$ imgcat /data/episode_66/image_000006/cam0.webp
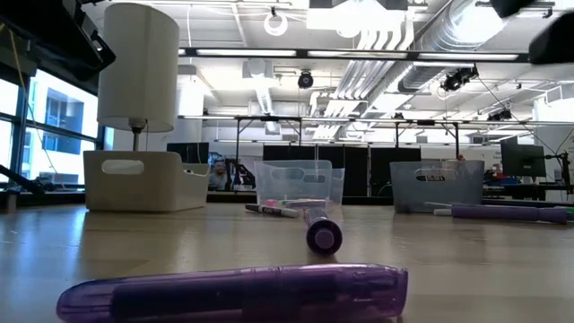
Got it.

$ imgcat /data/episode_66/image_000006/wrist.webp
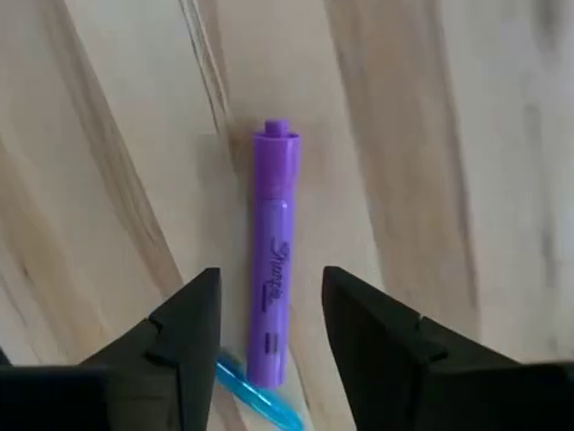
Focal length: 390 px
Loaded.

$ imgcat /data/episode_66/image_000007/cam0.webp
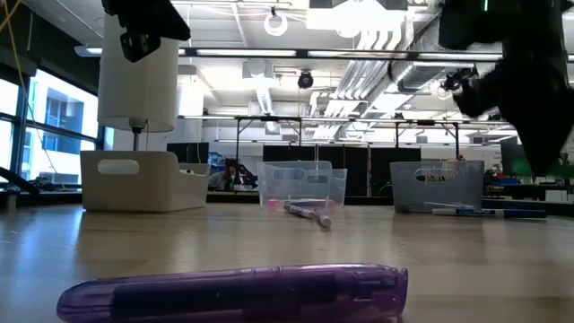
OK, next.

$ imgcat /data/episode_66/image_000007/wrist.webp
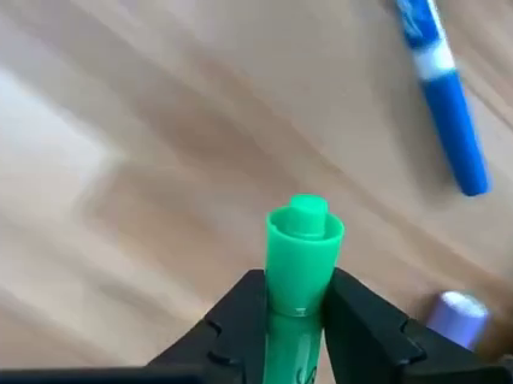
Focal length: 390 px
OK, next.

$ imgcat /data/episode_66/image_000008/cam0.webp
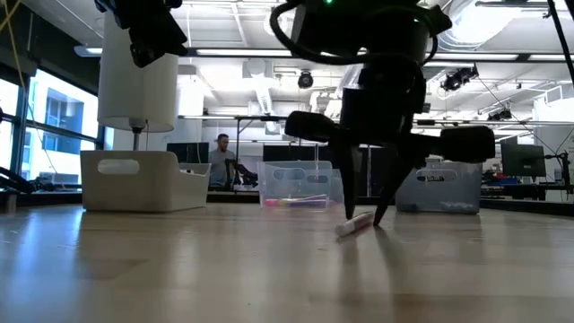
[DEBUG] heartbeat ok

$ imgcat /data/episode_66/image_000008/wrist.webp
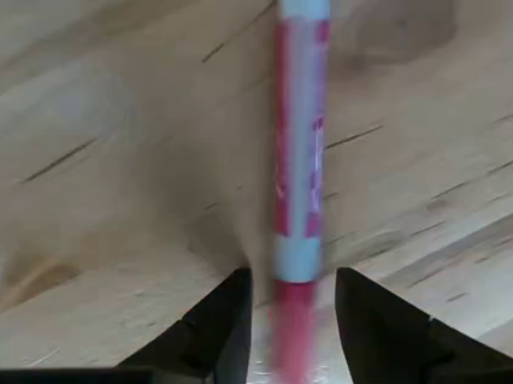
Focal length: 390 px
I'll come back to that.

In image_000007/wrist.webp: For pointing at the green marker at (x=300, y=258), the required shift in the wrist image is up.
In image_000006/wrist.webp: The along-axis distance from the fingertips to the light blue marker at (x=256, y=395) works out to 5.1 cm.
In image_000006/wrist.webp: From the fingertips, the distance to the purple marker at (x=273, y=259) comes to 4.9 cm.
